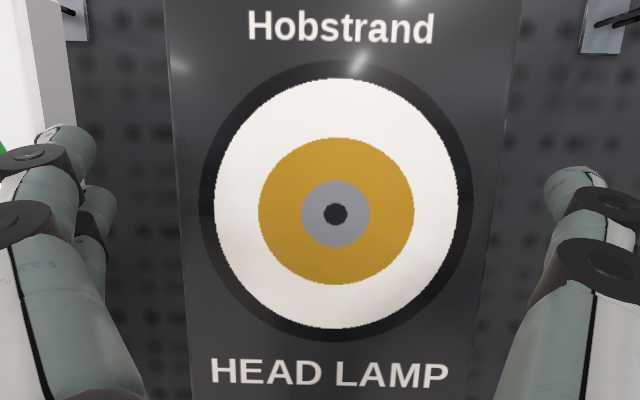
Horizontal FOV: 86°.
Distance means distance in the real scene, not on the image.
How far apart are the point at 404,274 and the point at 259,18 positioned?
114 mm

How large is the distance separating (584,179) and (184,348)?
0.987 ft

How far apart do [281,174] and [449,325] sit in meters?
0.10

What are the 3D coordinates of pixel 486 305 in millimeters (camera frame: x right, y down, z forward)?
(135, 86, 282)

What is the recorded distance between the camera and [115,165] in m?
0.26

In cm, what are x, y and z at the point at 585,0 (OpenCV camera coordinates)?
(17.6, -13.2, 22.9)

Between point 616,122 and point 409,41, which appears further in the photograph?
point 616,122

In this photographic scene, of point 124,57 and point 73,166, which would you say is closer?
point 73,166

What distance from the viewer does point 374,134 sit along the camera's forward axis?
0.13m

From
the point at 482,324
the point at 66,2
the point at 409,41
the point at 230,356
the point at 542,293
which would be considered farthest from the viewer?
the point at 482,324

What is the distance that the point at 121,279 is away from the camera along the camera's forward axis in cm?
27.9

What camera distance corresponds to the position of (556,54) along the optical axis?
237 mm

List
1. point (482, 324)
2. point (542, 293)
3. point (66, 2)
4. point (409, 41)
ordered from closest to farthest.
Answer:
1. point (542, 293)
2. point (409, 41)
3. point (66, 2)
4. point (482, 324)

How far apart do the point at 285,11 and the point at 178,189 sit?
0.259 ft

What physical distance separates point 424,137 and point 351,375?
0.11 metres

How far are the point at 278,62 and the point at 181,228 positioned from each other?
0.08 meters

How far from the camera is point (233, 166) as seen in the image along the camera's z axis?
136 millimetres

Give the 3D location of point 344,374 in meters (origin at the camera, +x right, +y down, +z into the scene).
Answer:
(0.011, 0.079, 0.157)

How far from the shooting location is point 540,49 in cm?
23.6

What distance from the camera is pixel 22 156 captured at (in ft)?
0.29

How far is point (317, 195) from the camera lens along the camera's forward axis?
138 mm

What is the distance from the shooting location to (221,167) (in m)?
0.14

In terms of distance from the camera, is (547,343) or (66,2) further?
(66,2)
